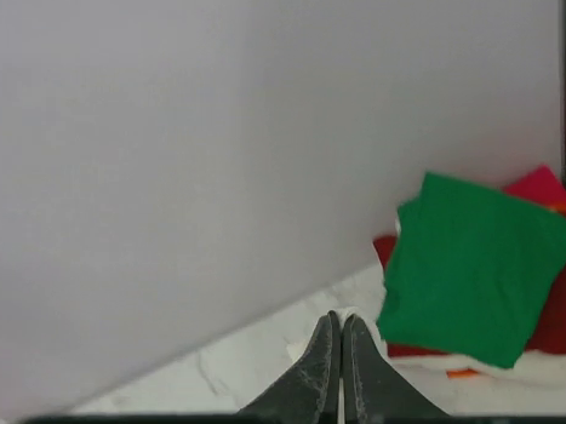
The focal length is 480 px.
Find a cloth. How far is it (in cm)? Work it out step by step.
Position in the image: (479, 256)
Opposite edges: (393, 252), (548, 291)
Size in the image = √((548 - 393)² + (291 - 252)²) = 160 px
Physical size ≈ 19.4 cm
Distance = focal length · physical size / size in the image = 480 · 19.4 / 160 = 58.2 cm
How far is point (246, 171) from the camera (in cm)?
57.2
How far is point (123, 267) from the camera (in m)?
0.632
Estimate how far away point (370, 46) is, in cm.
49.9
